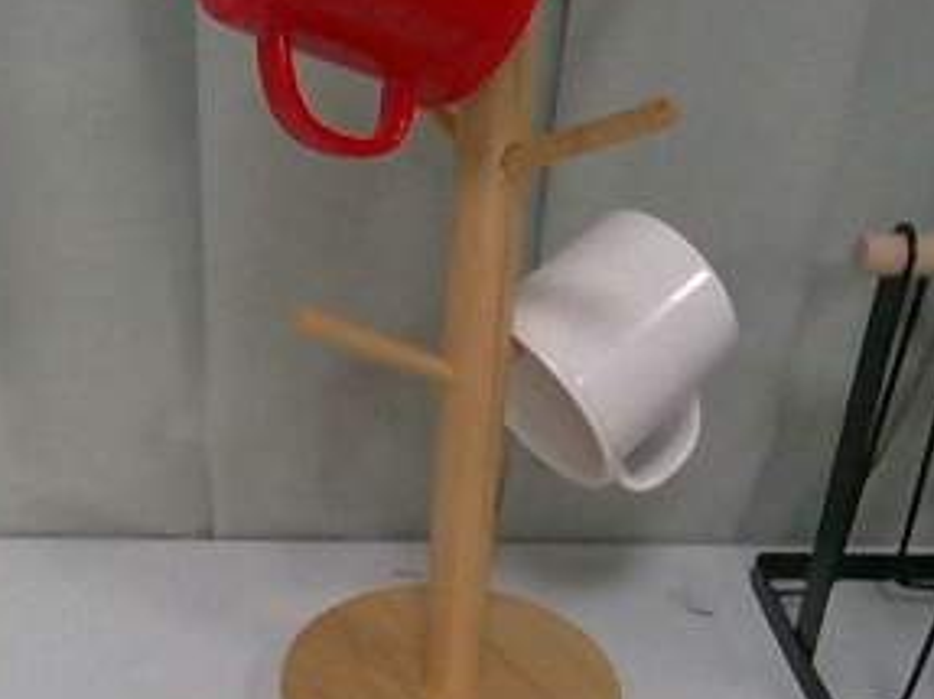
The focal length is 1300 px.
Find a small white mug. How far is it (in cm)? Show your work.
Location: (623, 326)
Endpoints: (564, 477), (662, 222)
Span in pixels = √((662 − 564)² + (477 − 222)²) = 273 px
Actual span ≈ 9.1 cm
Distance = focal length × actual span ÷ span in pixels = 1300 × 9.1 ÷ 273 = 43.3 cm
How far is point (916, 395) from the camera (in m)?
0.500
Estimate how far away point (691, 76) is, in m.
0.434
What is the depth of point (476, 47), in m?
0.320
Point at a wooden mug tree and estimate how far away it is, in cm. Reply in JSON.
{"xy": [434, 694], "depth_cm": 47.2}
